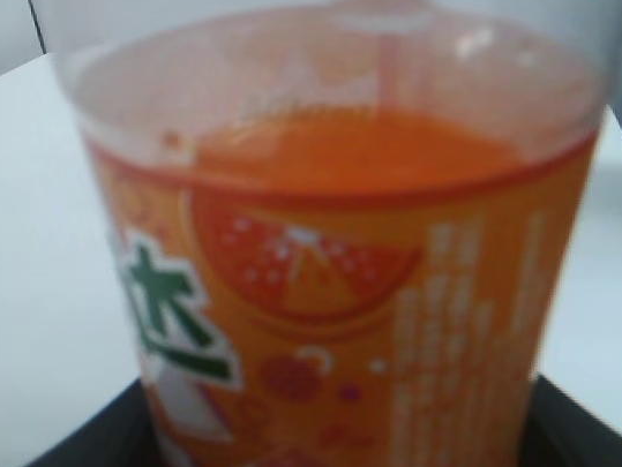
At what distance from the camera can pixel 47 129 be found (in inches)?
18.07

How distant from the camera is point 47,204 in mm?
364

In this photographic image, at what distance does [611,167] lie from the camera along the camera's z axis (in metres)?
0.373

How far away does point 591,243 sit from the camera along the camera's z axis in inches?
12.09

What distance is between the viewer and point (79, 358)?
10.06 inches

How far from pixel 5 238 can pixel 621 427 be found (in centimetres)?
32.4

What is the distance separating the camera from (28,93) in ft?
1.723

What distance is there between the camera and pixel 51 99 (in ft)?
1.682

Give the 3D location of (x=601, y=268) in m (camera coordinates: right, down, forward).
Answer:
(0.149, 0.018, 0.290)

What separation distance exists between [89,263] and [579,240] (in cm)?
26.7

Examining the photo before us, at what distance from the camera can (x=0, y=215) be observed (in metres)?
0.357

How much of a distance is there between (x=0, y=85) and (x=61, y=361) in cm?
39.6

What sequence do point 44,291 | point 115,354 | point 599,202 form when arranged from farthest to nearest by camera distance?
point 599,202, point 44,291, point 115,354

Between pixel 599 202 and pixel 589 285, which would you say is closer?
pixel 589 285

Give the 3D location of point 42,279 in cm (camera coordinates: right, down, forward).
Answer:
(-14.0, 2.4, 30.2)

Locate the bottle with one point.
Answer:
(349, 301)

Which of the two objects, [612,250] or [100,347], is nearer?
[100,347]

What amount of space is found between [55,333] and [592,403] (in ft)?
0.764
